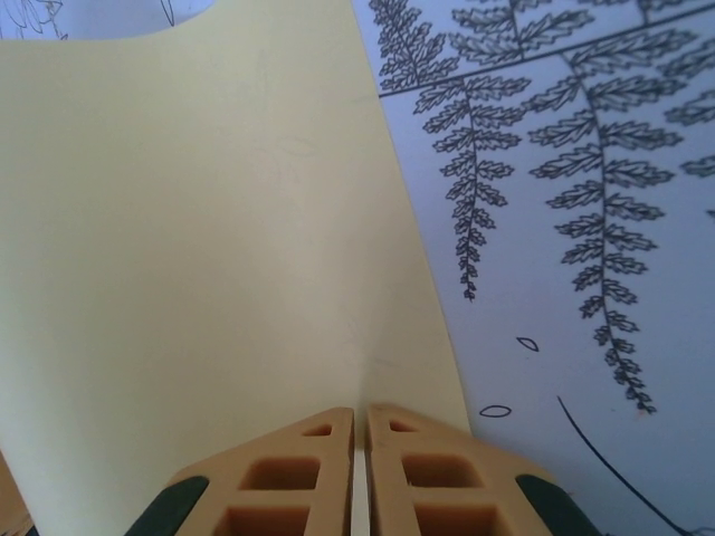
how far between pixel (383, 171) and pixel (608, 456)
(in cm) Digits only.
5.5
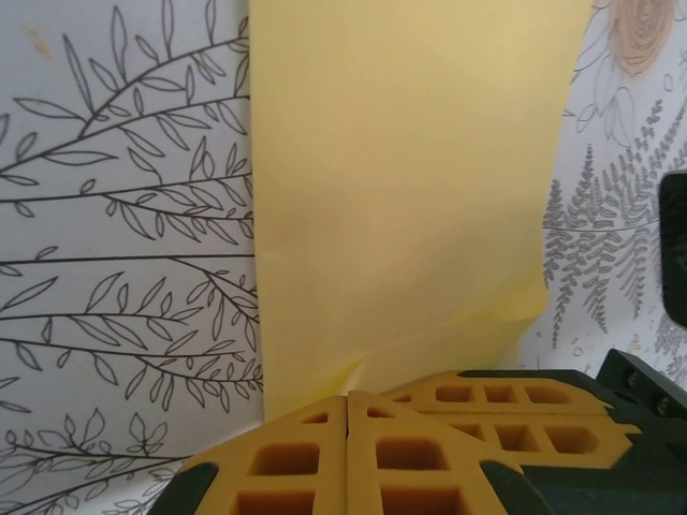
how far between pixel (71, 244) and pixel (146, 324)
(in cm) Digits only.
1.9
